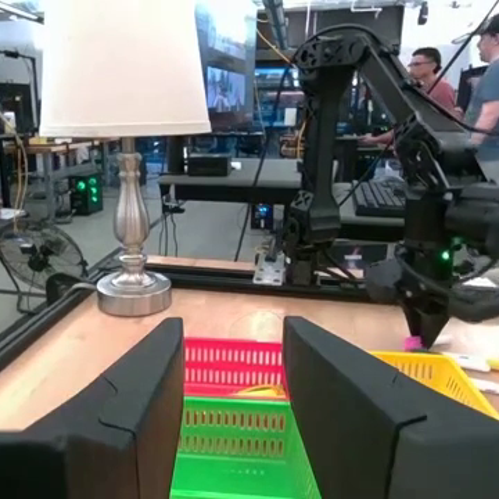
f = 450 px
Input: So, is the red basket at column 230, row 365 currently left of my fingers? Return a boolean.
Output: false
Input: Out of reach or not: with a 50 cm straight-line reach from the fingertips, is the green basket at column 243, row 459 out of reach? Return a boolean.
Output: false
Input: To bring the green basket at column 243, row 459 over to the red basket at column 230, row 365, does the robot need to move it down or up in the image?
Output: up
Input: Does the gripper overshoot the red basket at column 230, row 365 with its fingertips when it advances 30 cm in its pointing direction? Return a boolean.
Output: false
